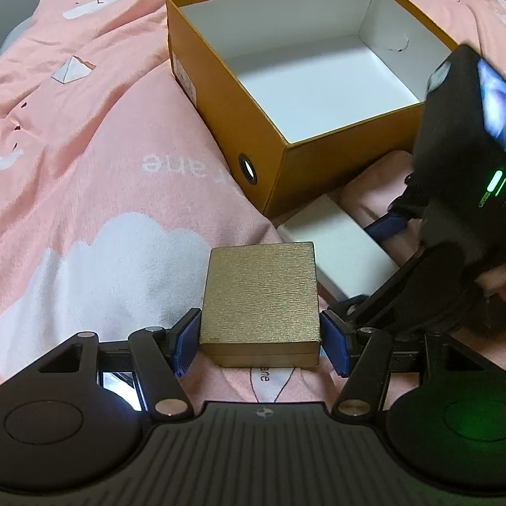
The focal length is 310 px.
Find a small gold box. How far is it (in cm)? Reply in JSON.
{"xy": [261, 297], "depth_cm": 13.5}
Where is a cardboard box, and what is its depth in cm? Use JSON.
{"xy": [305, 77], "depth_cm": 31.5}
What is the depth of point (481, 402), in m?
0.051
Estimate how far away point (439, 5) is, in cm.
25.5
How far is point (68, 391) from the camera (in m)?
0.057
